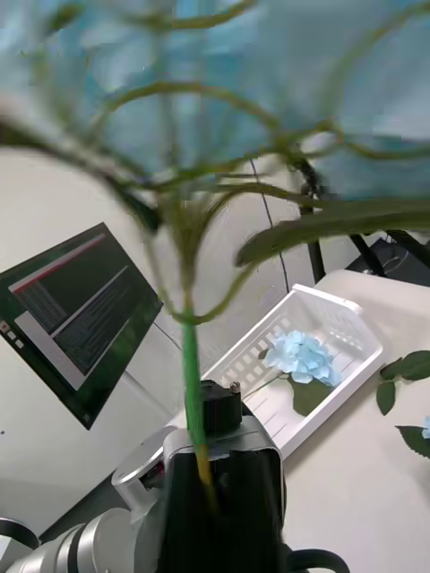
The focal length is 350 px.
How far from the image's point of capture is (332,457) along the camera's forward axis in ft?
1.809

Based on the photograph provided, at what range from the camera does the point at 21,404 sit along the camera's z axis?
7.203 ft

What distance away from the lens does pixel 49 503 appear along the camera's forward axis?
2.398m

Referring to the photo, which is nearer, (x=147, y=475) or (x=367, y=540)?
(x=147, y=475)

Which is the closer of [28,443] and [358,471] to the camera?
[358,471]

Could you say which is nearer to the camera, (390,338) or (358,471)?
(358,471)

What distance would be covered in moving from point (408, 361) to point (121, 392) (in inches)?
81.14

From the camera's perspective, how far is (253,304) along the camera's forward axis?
228.2 centimetres

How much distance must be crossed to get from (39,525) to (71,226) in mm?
2087

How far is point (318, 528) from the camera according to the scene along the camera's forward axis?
48.2 cm

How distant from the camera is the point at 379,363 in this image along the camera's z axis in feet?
1.948

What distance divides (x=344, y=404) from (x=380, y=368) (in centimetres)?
9.0

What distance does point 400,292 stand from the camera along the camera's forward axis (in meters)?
0.740

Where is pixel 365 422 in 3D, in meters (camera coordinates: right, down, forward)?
(0.249, 0.216, 0.560)

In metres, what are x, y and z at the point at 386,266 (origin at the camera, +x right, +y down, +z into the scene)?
(1.110, -0.135, 2.211)

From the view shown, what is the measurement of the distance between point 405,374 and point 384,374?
0.036 meters

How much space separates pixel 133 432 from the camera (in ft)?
7.930

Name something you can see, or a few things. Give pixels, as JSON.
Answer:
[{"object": "held blue flower", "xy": [190, 358]}]
